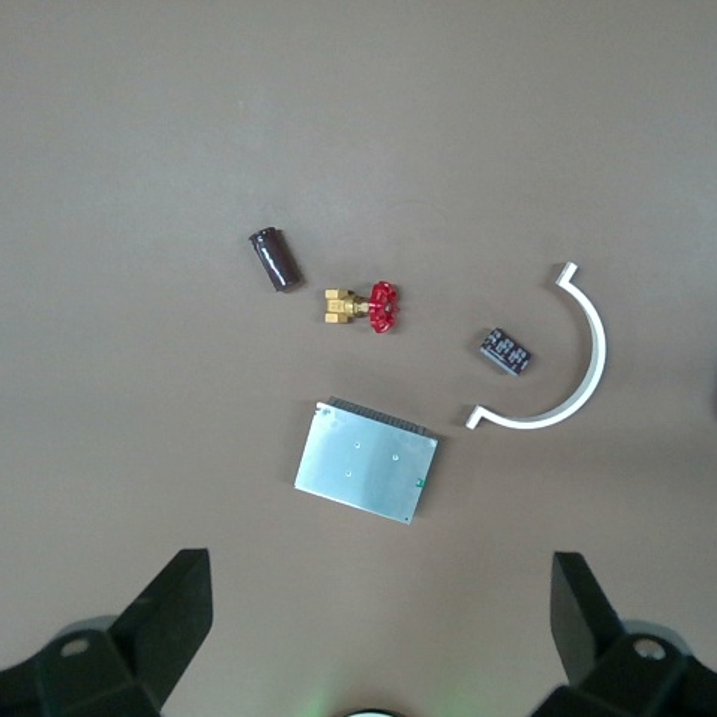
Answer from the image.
How big is the gap between the gripper tips and the red handwheel?
=> 42.9 centimeters
